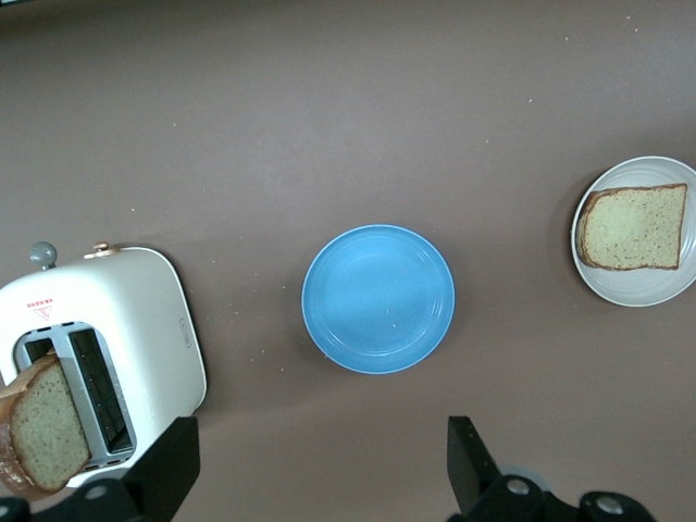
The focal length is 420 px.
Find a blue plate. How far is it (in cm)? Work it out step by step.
Location: (377, 290)
Endpoints: (302, 299), (454, 299)
Size in the image = 454 - 302 = 152 px
Physical size ≈ 19.8 cm
Depth = focal length · physical size / size in the image = 420 · 19.8 / 152 = 54.7 cm
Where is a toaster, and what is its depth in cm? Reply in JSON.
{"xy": [110, 309], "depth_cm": 39.6}
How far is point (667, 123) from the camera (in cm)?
54.9
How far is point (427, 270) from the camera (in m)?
0.55
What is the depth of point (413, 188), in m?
0.55
